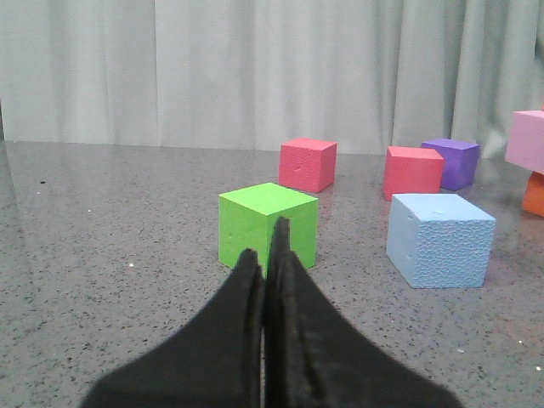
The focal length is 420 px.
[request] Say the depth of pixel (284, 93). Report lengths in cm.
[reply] Maybe 77.3 cm.
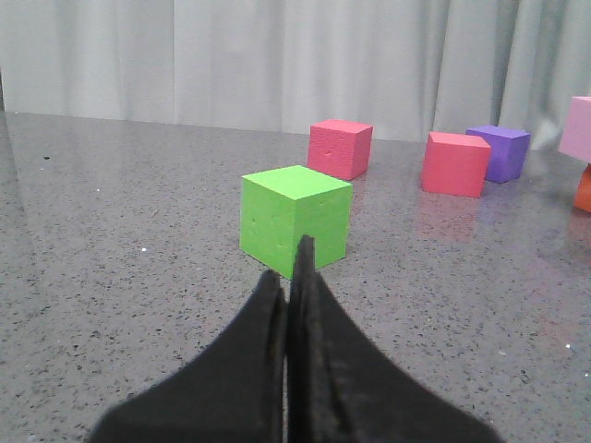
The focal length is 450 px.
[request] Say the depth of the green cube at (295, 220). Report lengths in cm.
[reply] Maybe 30.6 cm.
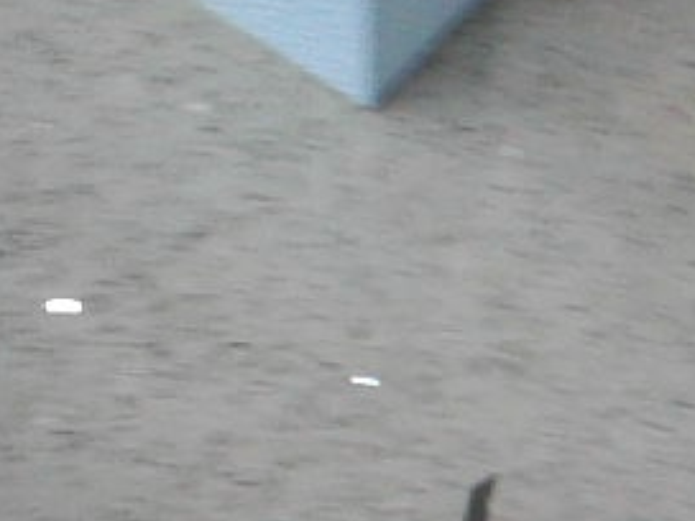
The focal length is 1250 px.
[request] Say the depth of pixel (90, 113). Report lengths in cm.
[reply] Maybe 32.5 cm.
